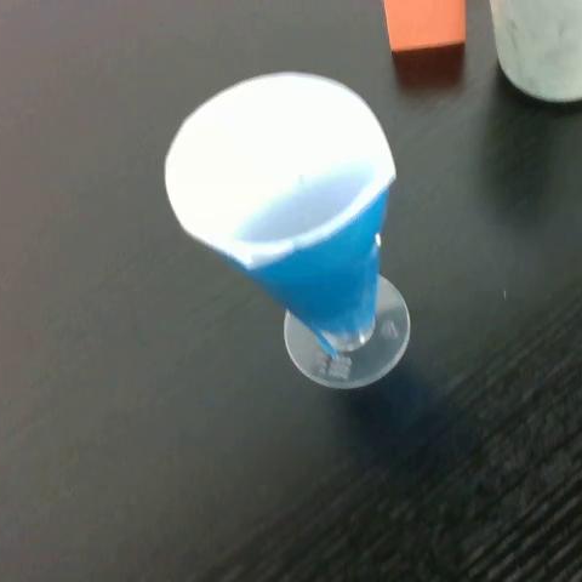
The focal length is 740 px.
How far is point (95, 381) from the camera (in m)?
0.324
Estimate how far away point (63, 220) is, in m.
0.365
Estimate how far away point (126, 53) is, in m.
0.411
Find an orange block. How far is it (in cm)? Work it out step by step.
Location: (420, 24)
Edge pixels: (387, 26), (464, 26)
Span in pixels = 464 - 387 = 77 px
Actual span ≈ 3.8 cm
Depth = focal length · actual span / span in pixels = 740 · 3.8 / 77 = 36.5 cm
